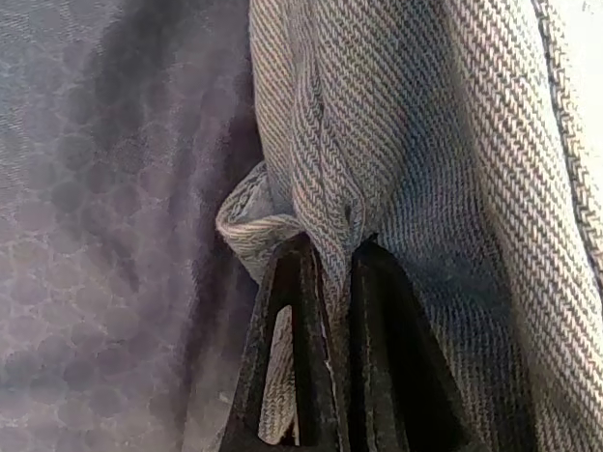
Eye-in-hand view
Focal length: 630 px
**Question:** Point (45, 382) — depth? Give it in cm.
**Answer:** around 13.1 cm

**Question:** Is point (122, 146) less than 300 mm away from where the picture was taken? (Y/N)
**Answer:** Y

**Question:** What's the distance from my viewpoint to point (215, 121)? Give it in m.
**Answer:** around 0.141 m

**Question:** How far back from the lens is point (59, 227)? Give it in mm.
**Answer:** around 130 mm

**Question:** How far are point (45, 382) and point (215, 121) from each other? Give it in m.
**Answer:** around 0.068 m

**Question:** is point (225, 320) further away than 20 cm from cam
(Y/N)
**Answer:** N

